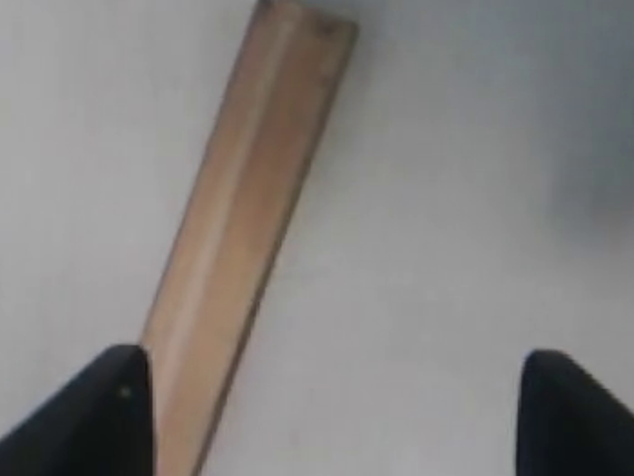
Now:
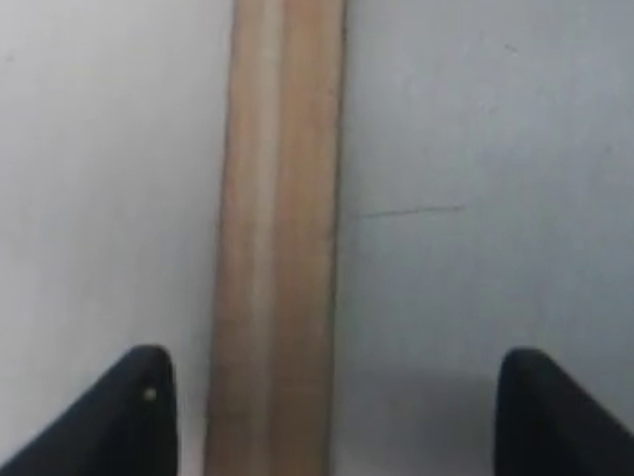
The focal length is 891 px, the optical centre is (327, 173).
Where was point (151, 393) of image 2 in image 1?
on the gripper
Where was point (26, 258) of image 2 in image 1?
[20, 318]
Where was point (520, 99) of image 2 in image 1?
[398, 177]
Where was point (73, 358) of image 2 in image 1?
hidden
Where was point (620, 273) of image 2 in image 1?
[484, 328]
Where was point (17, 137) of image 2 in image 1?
out of view
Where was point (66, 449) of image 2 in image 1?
on the gripper
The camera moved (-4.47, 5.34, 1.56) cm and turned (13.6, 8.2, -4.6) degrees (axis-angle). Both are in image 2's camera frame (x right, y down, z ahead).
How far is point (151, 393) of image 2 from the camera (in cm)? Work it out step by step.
In image 1: it moves with the camera, so can't triangulate
Depth ≈ 10.3 cm
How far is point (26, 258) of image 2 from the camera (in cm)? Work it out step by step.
In image 1: (20, 318)
Lens distortion: small
Corrected for the turn = (20, 318) rotated by (-13.6, -8.2, 4.6) degrees = (-181, 531)
Disparity in y = 531 − 258 = 273 px
Pixels from centre = 531 − 173 = 358 px
Depth = (focal length × move down − pixels from centre × move ahead) / disparity = (891 × 5.34 − 358 × 1.56) / 273 = (4757.94 − 558.48) / 273 = 4199.46 / 273 = 15.4 cm
